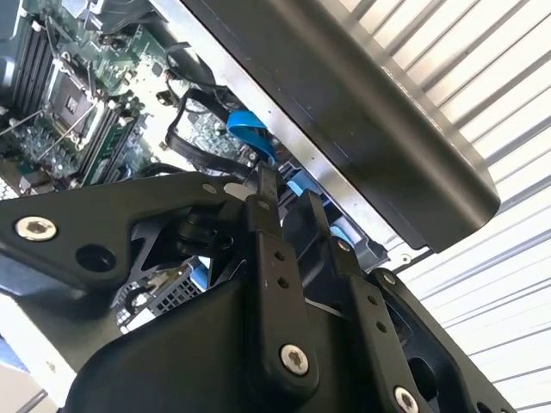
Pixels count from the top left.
How much farther the spot at pixel [440, 40] is than the spot at pixel [209, 45] from the camera: ten centimetres.
How much farther the spot at pixel [33, 76] is than the spot at pixel [506, 232] from the camera: twelve centimetres.
How much farther the spot at pixel [347, 223] is than the spot at pixel [315, 30] from the camera: four centimetres.
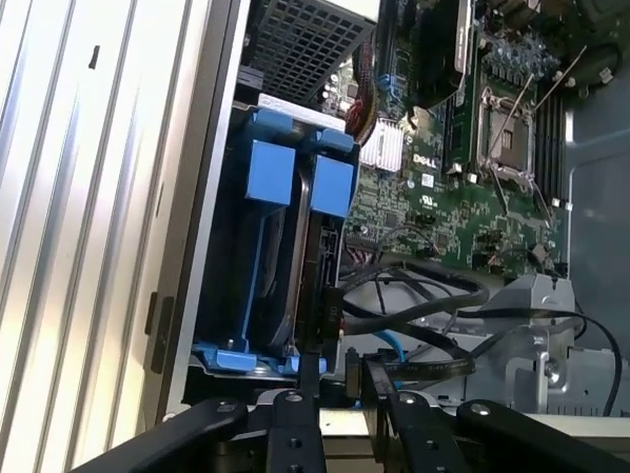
How much farther the spot at pixel [54, 447] is than the spot at pixel [323, 245] from the camera: seven centimetres.
How much farther the spot at pixel [435, 184] is than the spot at pixel [331, 410] from the camera: twenty-three centimetres.
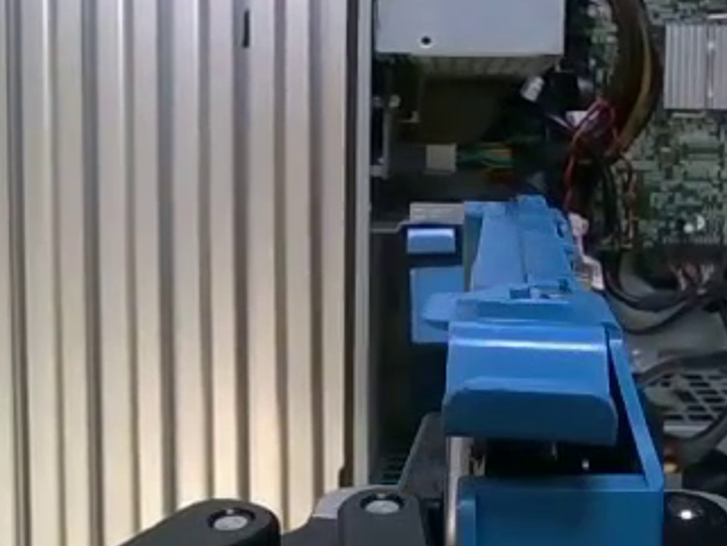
How much farther the spot at pixel [216, 343] is than the spot at pixel [354, 436] from the camera: eighteen centimetres.
How much farther the spot at pixel [617, 288] is than the spot at pixel [719, 535] from the camera: thirty-two centimetres.
